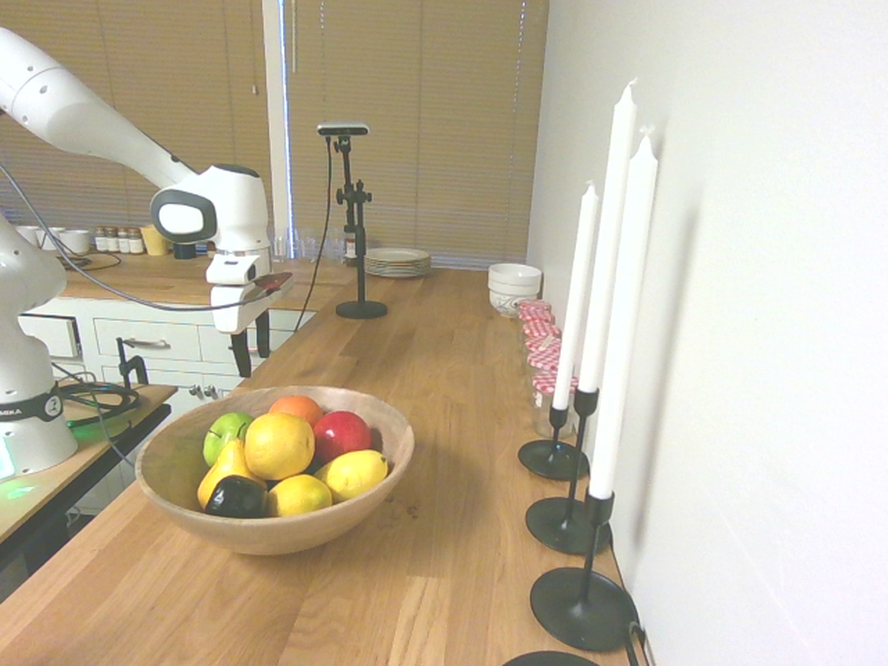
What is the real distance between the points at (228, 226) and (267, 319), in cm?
20.8
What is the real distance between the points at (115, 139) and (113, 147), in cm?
1.6
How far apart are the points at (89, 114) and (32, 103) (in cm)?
6.9
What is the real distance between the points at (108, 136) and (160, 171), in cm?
9.0
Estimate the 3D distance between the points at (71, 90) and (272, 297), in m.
0.428
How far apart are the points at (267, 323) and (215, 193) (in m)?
0.262
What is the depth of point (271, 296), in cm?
100.7
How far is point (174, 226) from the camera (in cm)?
84.9
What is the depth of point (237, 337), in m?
0.905
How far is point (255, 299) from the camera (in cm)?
93.4
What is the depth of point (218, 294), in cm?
84.8
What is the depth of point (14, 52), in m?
0.774
